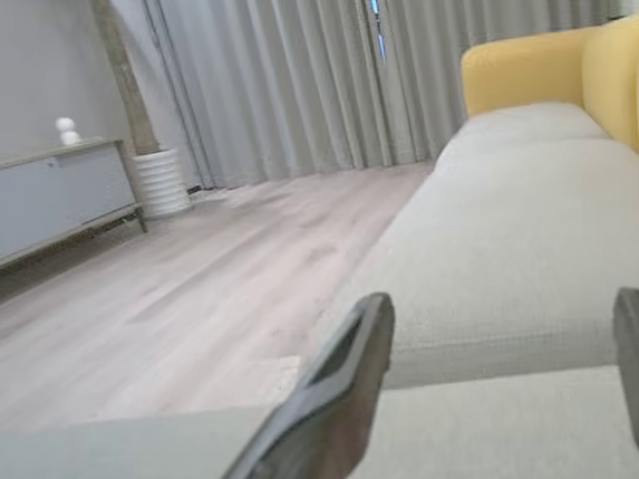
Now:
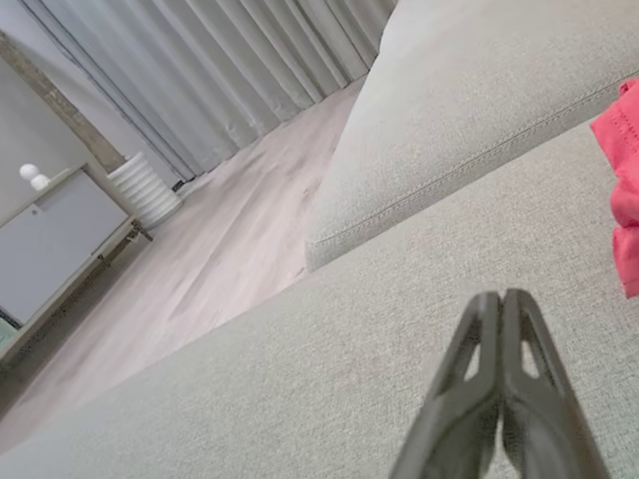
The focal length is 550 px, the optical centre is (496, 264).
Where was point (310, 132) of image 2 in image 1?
[339, 195]
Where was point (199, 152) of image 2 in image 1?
[228, 169]
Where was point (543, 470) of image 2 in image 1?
on the gripper
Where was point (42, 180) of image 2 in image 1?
[73, 137]
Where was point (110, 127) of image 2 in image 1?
[159, 115]
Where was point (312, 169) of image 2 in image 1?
[328, 232]
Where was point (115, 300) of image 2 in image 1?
[81, 277]
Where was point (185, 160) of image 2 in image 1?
[213, 170]
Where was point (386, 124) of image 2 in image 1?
[430, 261]
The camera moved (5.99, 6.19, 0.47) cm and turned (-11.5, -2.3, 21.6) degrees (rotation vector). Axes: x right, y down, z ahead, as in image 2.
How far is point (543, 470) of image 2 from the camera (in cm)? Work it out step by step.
In image 1: it moves with the camera, so can't triangulate
Depth by eye: about 6.7 cm
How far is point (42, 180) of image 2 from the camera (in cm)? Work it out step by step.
In image 1: (73, 137)
Lens distortion: too large to triangulate
Depth by eye: about 263.3 cm
